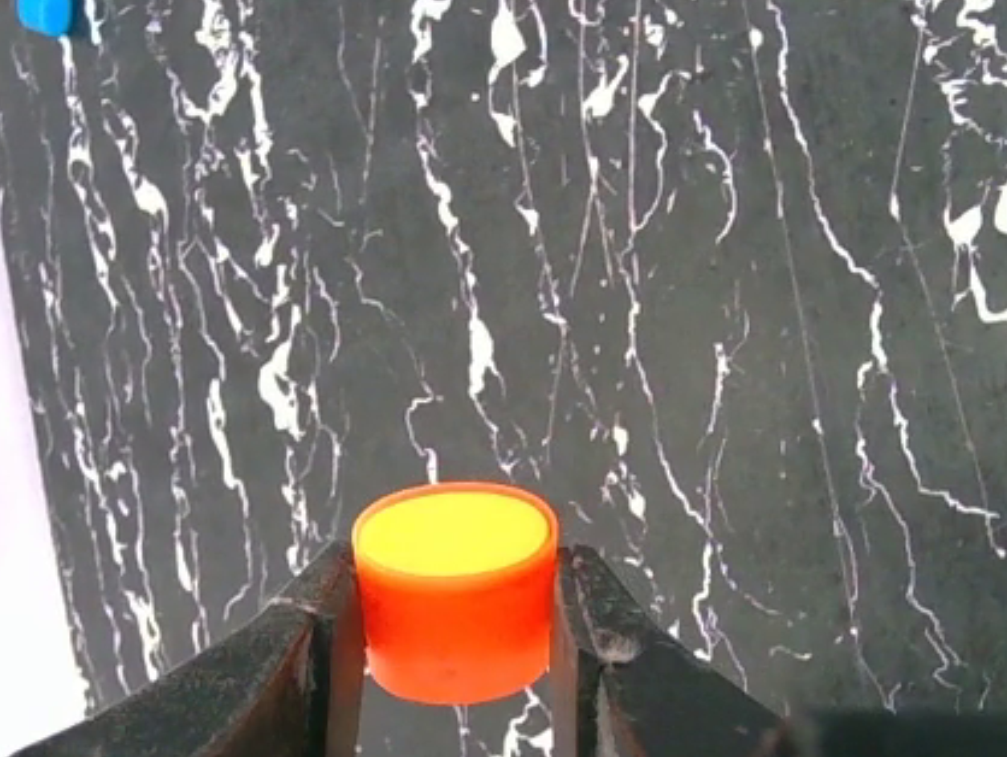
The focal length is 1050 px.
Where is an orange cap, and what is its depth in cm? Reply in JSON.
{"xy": [456, 589], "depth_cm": 13.8}
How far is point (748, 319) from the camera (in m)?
0.308
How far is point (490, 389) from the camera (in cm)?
38.1
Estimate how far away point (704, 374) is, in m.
0.320
